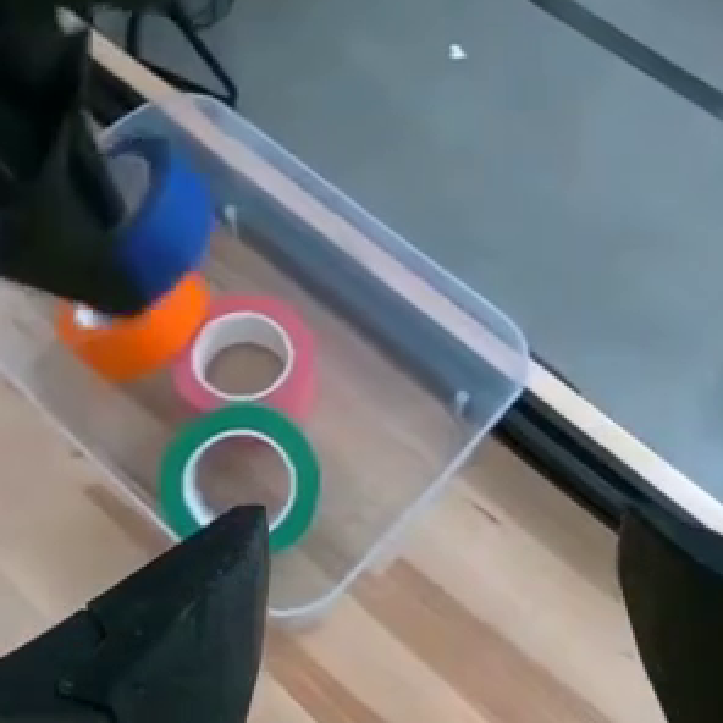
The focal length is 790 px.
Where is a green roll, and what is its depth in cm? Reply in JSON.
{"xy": [245, 421], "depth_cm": 30.2}
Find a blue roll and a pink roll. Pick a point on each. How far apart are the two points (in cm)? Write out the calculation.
Blue roll: at (167, 228), depth ≈ 25.3 cm
Pink roll: at (250, 321), depth ≈ 34.5 cm
Difference in the image plane ≈ 2.4 cm
Depth difference = 34.5 - 25.3 = 9.2 cm
Straight-line distance = sqrt(difference in the image plane^2 + depth difference^2) = sqrt(2.4^2 + 9.2^2) = 9.5 cm
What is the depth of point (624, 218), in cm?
151.7
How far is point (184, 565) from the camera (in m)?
0.084
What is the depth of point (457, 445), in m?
0.354
